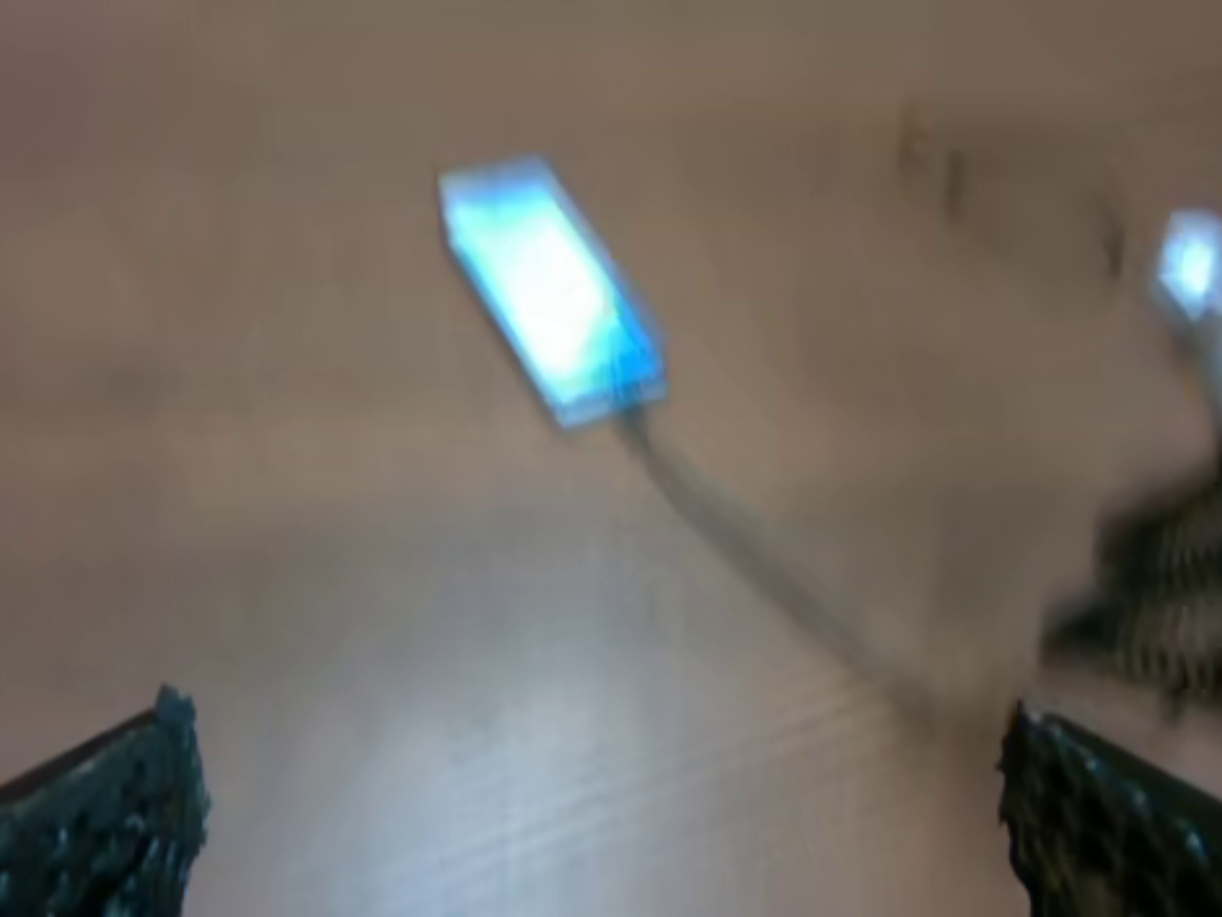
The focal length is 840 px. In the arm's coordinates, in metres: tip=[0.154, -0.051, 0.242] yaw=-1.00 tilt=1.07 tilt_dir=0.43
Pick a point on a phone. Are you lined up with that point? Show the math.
Phone: at (532, 255)
Going straight down, the gripper lands: below the picture
Gap right in the picture: about 0.022 m
Gap up in the picture: about 0.353 m
Picture right, in the arm's axes = (cos(yaw), sin(yaw)) = (cos(-1.00), sin(-1.00)) = (0.540, -0.841)
Picture up, in the arm's axes = (-sin(yaw), cos(yaw)) = (0.841, 0.540)
Move = gap right * picture right + gap up * picture up = 0.022 * (0.540, -0.841) + 0.353 * (0.841, 0.540) = (0.309, 0.172) m
New position = tip + move = (0.154, -0.051) + (0.309, 0.172) = (0.463, 0.121) m
Distance to move = sqrt(0.309^2 + 0.172^2) = 0.354 m
Lined up (within 0.02 m)? 0.354 >= 0.02, so no
